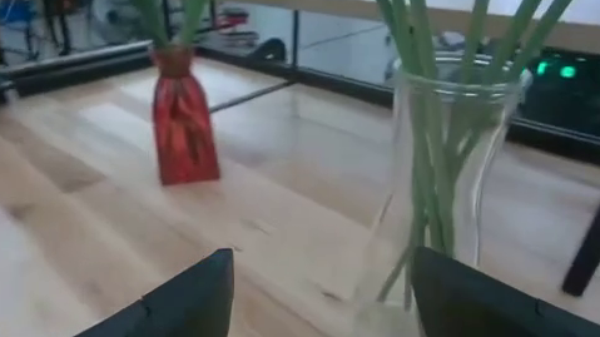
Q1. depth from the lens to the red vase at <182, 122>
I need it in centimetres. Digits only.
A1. 32.5

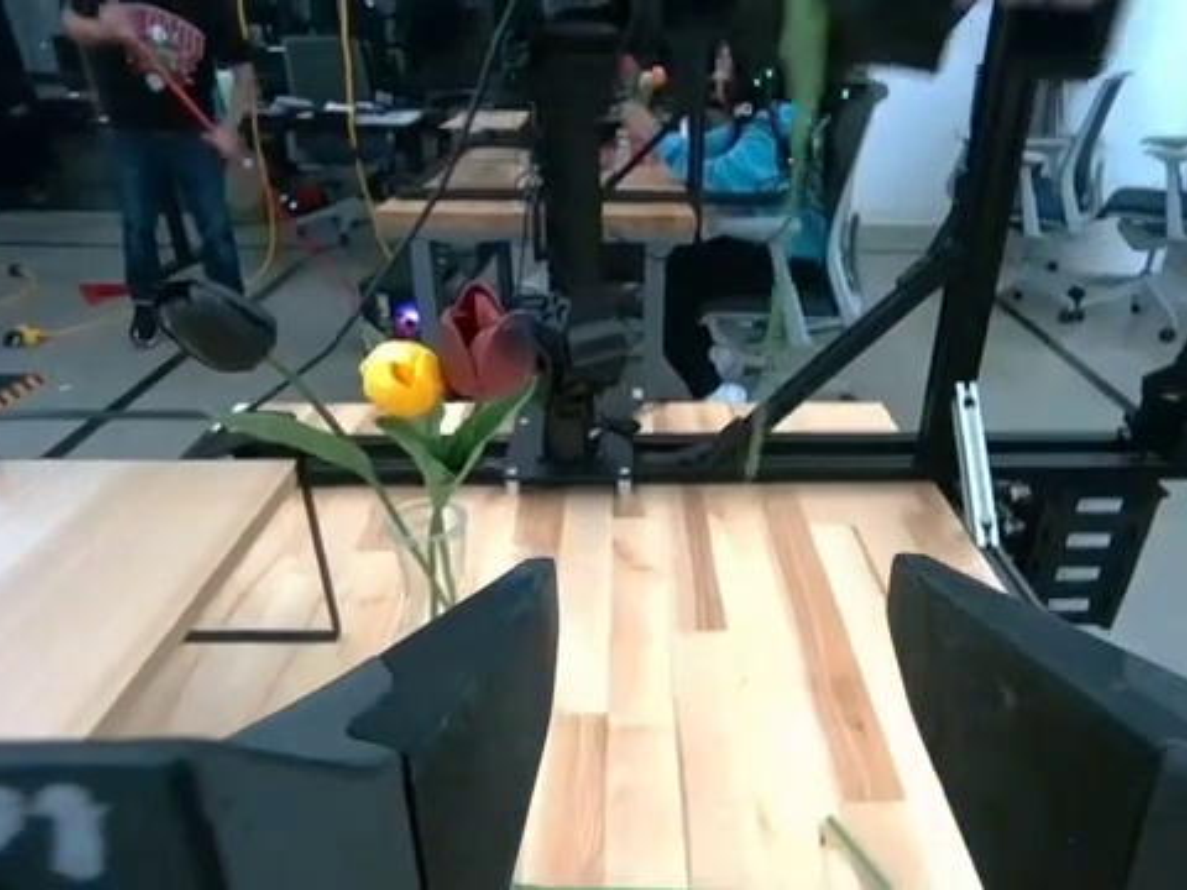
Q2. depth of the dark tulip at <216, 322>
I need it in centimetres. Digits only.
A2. 31.9

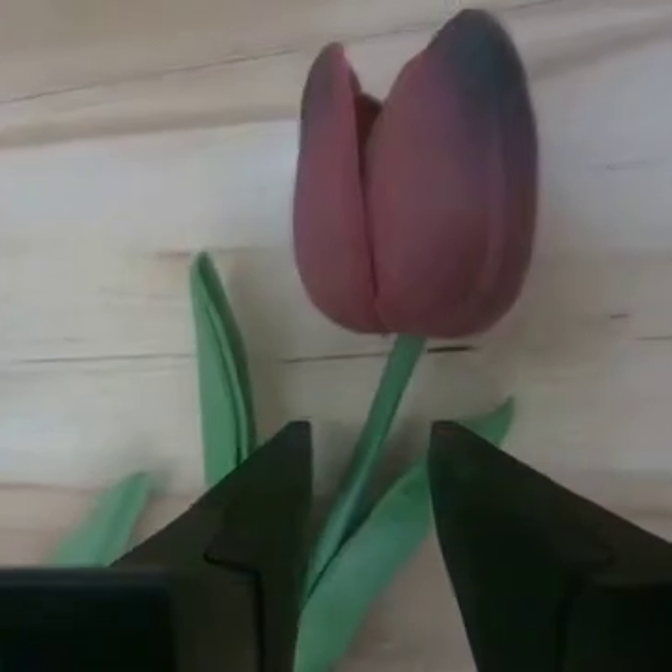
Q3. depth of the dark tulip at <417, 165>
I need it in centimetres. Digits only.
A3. 8.7

